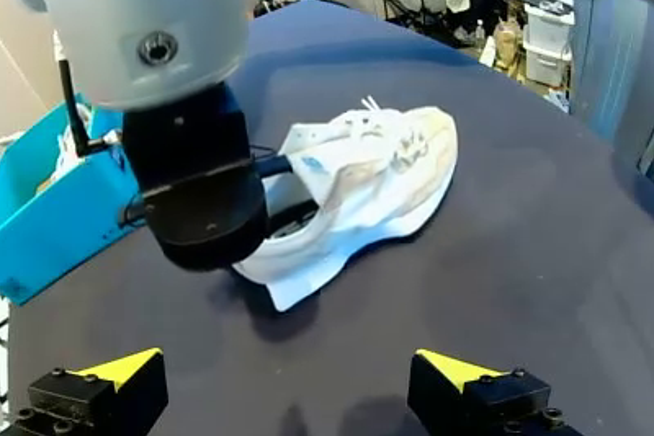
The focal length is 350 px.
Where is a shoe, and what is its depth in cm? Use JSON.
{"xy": [368, 180], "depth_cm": 28.6}
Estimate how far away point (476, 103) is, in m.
0.451
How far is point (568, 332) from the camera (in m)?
0.238
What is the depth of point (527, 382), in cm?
7.2
